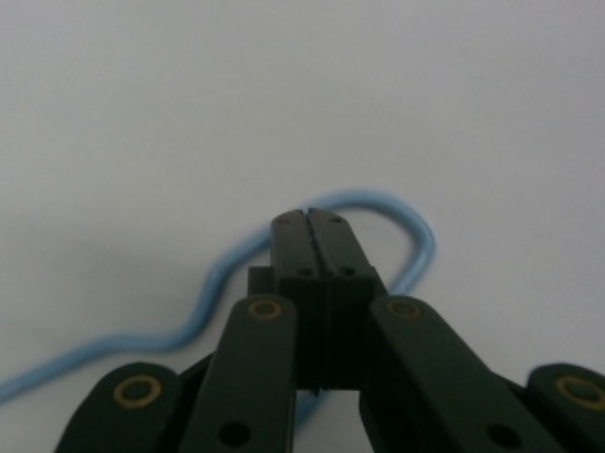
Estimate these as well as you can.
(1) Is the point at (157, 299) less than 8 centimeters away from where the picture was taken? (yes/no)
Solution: no
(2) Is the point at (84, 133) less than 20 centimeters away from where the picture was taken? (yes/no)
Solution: yes
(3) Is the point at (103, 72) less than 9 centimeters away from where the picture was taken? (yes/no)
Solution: no
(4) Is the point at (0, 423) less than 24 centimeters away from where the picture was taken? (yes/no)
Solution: yes
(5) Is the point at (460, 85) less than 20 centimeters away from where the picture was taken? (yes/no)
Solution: yes
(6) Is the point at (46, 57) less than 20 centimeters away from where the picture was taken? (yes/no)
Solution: yes
